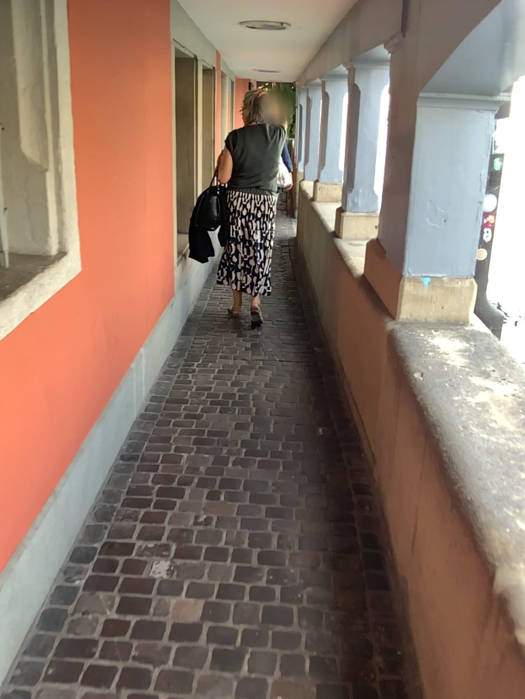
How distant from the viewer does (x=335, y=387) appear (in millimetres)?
3785

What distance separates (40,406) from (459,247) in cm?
170

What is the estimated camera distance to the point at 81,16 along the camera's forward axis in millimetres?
2315

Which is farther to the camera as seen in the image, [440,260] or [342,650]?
[440,260]

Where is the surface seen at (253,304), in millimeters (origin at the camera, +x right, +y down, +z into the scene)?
(-67, -321, 4836)

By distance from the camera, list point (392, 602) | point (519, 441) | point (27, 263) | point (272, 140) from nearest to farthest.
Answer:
point (519, 441)
point (27, 263)
point (392, 602)
point (272, 140)

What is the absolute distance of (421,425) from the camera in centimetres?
202

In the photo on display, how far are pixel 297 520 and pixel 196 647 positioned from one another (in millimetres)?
739

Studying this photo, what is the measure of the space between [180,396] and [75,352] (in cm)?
133

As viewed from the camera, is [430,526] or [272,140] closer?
[430,526]

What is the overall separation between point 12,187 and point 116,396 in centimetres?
118

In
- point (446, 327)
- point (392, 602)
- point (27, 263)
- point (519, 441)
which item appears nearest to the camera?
point (519, 441)

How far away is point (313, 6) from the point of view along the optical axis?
4.04m

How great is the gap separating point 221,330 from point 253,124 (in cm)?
145

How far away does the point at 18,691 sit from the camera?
5.76 ft

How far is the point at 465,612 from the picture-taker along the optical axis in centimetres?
140

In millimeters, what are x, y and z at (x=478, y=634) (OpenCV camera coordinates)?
(418, 552, 1313)

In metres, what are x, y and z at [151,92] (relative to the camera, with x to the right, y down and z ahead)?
(-0.52, -1.21, 3.14)

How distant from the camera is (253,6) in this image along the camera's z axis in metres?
4.10

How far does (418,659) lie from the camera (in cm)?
176

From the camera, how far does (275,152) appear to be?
469cm

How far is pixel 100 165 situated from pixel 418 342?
1402 mm

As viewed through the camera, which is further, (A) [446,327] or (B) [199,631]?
(A) [446,327]
